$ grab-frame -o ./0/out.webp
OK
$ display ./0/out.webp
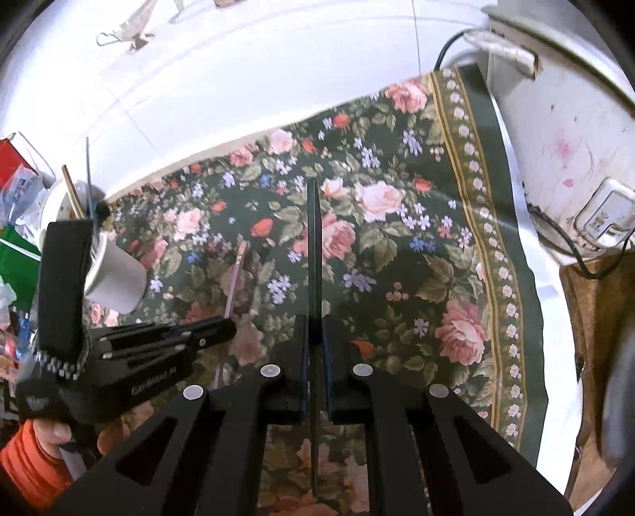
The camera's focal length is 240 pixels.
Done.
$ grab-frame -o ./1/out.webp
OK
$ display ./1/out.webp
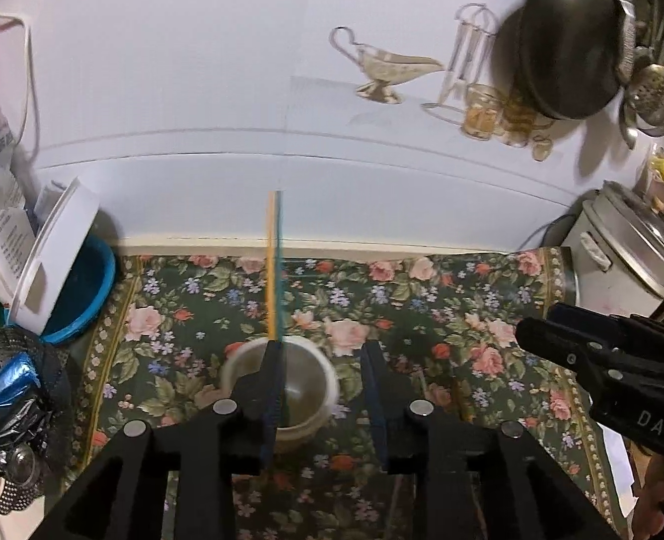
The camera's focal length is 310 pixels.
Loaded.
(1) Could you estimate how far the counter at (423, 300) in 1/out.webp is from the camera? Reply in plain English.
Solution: Its depth is about 17.8 inches.
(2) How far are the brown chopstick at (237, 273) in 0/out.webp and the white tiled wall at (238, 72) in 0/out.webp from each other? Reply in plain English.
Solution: 10.5 inches
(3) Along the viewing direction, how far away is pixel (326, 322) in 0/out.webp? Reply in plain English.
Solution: It's 4.4 inches away.
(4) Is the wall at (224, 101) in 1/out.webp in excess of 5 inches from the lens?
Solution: yes
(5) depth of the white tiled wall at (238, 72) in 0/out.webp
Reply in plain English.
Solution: About 9.6 inches.
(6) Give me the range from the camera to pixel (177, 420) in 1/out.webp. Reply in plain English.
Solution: That's 10.3 inches.
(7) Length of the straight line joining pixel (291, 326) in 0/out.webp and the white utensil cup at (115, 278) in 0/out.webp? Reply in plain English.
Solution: roughly 9.3 inches
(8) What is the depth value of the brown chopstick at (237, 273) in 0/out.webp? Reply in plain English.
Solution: 10.2 inches or so.
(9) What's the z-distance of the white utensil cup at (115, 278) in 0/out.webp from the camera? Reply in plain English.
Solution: It's about 9.5 inches away.
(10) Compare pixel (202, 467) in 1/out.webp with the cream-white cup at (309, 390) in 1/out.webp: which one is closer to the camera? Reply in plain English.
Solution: Should be pixel (202, 467) in 1/out.webp.
